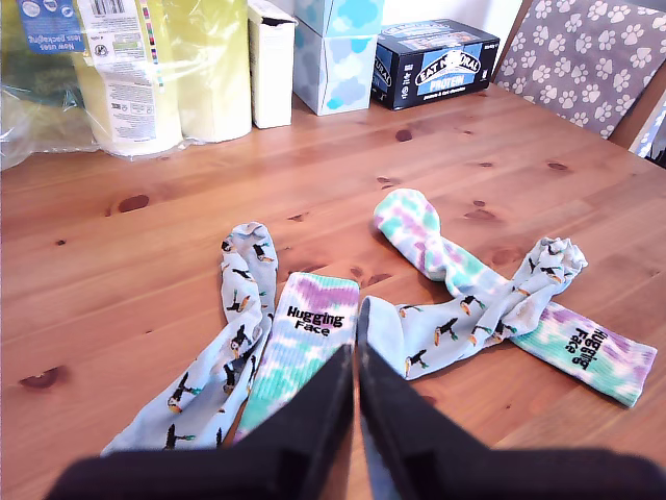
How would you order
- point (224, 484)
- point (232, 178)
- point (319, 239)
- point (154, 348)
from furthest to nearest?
point (232, 178) > point (319, 239) > point (154, 348) > point (224, 484)

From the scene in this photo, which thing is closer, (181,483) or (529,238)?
(181,483)

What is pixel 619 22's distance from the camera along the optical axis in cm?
76.3

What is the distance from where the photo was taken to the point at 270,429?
8.6cm

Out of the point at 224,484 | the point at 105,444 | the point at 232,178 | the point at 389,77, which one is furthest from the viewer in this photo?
the point at 389,77

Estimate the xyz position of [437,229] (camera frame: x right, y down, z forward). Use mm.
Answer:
(108, -29, 522)

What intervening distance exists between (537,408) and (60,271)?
455 mm

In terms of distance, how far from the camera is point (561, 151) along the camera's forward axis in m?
0.735

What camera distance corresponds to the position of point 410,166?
2.195 feet

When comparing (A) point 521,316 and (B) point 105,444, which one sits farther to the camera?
(A) point 521,316

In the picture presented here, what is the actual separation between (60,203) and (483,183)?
0.528 m

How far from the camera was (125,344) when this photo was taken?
1.328ft

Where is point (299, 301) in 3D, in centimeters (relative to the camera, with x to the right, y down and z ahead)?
(-3.9, 4.3, 44.1)

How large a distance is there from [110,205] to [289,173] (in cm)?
22.1

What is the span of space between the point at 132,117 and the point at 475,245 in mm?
446

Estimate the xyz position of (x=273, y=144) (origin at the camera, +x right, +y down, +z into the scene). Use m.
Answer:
(-0.098, -0.163, 0.687)

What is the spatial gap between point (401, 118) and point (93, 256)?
518 mm

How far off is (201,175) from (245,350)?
313 millimetres

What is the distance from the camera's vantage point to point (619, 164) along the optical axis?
0.719m

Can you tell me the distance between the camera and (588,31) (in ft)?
2.635

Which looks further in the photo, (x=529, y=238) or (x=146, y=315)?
(x=529, y=238)

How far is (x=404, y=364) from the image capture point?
394mm

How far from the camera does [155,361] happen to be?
1.290 feet
